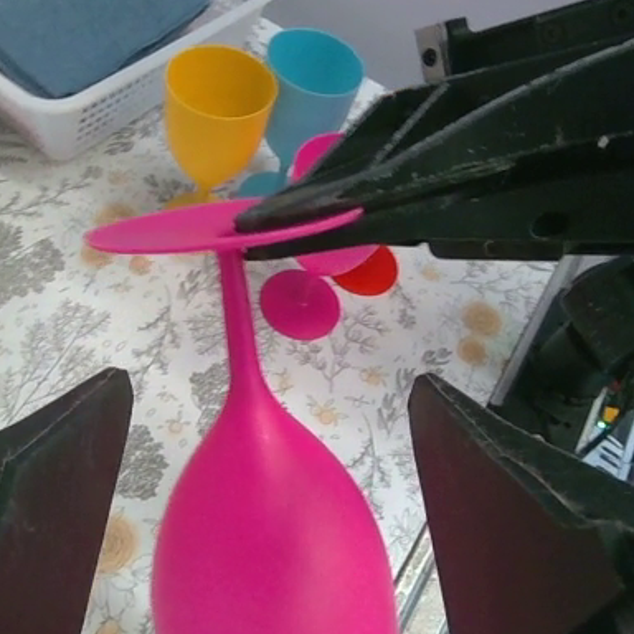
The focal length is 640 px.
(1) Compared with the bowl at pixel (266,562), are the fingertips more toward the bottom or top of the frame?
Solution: The fingertips are nearer the top of the frame than the bowl at pixel (266,562).
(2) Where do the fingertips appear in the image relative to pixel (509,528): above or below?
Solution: The fingertips appear above pixel (509,528) in the image.
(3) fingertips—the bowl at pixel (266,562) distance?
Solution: Distance from the fingertips to the bowl at pixel (266,562): 54 millimetres.
